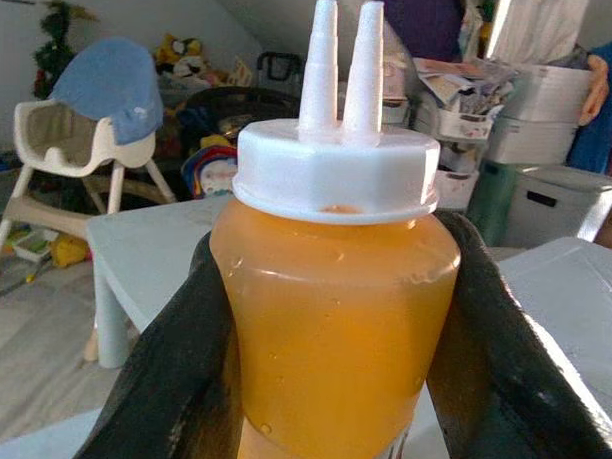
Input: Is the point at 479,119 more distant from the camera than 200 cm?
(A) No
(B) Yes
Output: A
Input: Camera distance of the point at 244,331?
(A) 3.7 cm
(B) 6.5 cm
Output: B
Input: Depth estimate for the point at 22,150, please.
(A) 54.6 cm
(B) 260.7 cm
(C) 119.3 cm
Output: C
